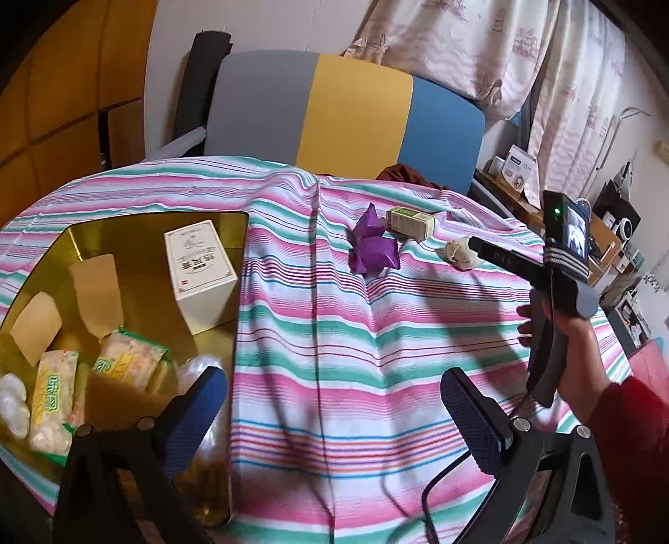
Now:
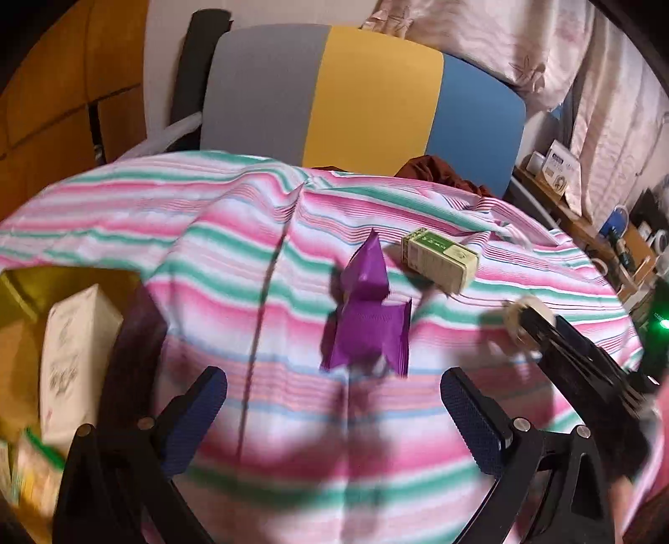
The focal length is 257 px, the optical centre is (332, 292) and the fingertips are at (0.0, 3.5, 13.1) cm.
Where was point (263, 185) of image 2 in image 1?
[293, 181]
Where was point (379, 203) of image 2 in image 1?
[369, 194]
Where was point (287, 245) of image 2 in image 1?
[320, 213]
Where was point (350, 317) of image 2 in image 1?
[365, 243]
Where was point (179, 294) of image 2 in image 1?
[259, 234]
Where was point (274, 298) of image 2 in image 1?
[320, 237]
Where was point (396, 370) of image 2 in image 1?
[393, 267]
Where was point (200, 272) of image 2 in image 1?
[269, 224]
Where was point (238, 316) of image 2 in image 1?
[299, 248]
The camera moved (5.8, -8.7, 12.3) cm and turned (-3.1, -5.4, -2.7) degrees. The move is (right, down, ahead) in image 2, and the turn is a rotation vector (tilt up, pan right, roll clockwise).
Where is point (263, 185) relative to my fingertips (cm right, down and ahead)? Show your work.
In image 1: (293, 181)
Lens distortion: small
Corrected for the turn = (293, 181) rotated by (3.1, 5.4, 2.7) degrees = (322, 164)
Shift in x = 322 − 263 = 59 px
Pixels from centre = 322 − 332 = -10 px
Depth = (focal length × move right − pixels from centre × move ahead) ÷ shift = (257 × 5.8 − (-10) × 12.3) ÷ 59 = (1490.6 − (-123)) ÷ 59 = 1613.6 ÷ 59 = 27.3 cm
Right of the camera ≈ -8.0 cm
Down from the camera ≈ -12.4 cm
Offset = (right, down, depth) − fingertips = (-8.0, -12.4, 27.3) − (0.0, 3.5, 13.1) = (-8.0, -15.9, 14.2) cm
Between the fingers? no
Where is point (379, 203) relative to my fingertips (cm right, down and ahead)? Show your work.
In image 1: (369, 194)
Lens distortion: too large to triangulate
Depth by eye ≈ 29.2 cm
Right of the camera ≈ 5.6 cm
Down from the camera ≈ -10.7 cm
Offset = (right, down, depth) − fingertips = (5.6, -10.7, 29.2) − (0.0, 3.5, 13.1) = (5.6, -14.2, 16.1) cm
Between the fingers? no
